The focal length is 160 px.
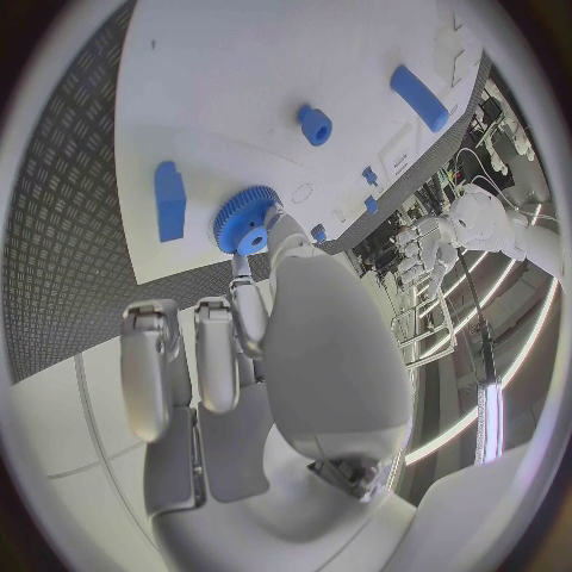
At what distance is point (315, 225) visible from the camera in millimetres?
241

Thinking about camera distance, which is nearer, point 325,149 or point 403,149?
point 325,149

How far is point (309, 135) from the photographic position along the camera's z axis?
6.2 cm

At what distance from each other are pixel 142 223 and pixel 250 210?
0.074 meters

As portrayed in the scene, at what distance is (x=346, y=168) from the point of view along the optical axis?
14.9cm

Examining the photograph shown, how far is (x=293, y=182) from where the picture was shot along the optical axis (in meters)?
0.130

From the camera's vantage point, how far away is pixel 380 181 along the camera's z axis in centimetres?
21.9

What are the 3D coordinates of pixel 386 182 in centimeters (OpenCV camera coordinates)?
(20.0, -15.6, 24.0)

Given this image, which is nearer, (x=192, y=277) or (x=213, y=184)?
(x=213, y=184)

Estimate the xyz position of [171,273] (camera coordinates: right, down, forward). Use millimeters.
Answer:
(-104, -10, 133)

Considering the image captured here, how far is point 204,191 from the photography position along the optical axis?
0.088 m

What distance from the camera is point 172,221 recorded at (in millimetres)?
60

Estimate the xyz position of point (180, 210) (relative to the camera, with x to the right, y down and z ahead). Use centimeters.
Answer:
(-4.3, -2.6, 5.9)

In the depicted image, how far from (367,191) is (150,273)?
1.014 ft

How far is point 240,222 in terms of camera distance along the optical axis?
4.53 inches

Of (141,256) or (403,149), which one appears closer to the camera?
(141,256)

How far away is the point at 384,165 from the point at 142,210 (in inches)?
10.11

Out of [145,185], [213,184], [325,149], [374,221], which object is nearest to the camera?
[145,185]

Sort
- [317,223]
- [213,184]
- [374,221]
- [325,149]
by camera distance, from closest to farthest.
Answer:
1. [213,184]
2. [325,149]
3. [317,223]
4. [374,221]

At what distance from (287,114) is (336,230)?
0.930 feet

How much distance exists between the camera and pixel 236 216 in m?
0.109

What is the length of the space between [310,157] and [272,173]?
32 mm
